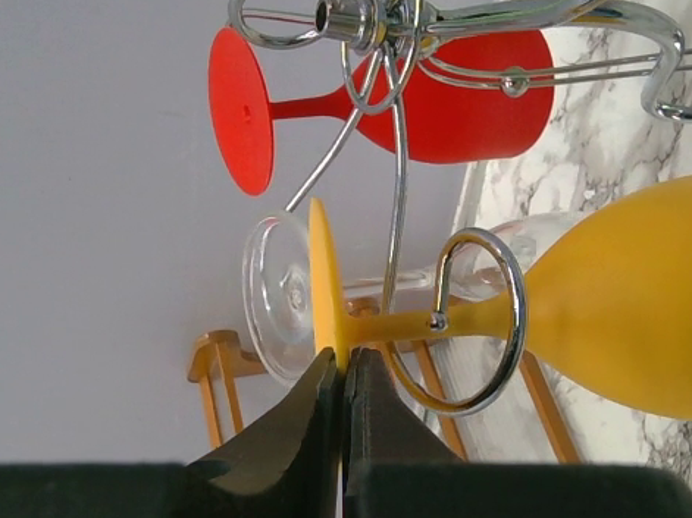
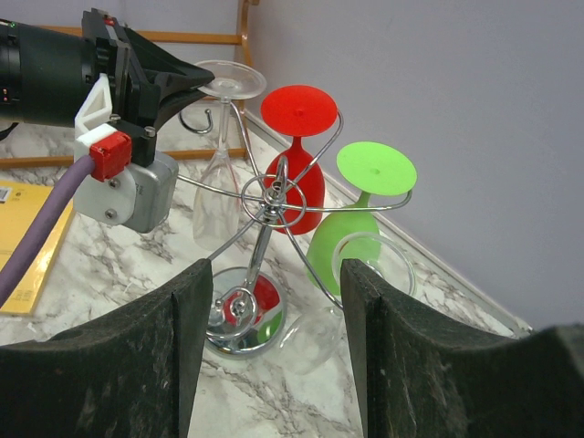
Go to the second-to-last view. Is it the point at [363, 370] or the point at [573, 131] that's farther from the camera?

the point at [573, 131]

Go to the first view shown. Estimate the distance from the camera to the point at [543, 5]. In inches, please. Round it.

approximately 7 inches

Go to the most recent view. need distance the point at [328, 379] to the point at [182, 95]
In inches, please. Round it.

approximately 18 inches

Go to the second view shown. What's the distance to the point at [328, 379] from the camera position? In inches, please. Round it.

approximately 22 inches

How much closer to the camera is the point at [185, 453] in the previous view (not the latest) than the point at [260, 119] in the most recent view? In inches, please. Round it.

6 inches

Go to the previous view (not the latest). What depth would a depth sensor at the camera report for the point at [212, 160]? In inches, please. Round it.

approximately 22 inches

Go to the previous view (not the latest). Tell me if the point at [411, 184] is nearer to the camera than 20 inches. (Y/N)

N

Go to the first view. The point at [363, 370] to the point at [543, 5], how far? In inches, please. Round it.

approximately 5 inches

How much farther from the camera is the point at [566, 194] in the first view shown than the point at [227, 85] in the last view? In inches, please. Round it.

9 inches

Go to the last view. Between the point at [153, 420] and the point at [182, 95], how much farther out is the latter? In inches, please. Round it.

approximately 8 inches

